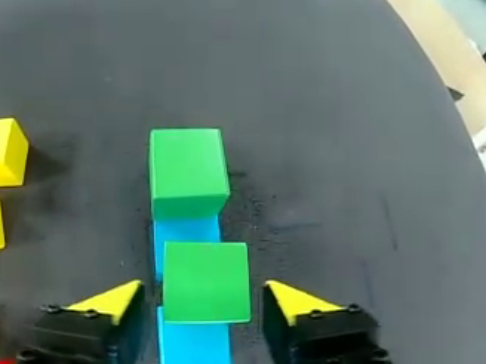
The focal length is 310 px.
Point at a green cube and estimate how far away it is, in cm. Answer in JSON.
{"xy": [203, 273], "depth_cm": 10.2}
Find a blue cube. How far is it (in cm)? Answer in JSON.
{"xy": [191, 346], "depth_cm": 11.6}
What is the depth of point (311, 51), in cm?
26.4
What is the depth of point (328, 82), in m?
0.248
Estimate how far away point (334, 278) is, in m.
0.170
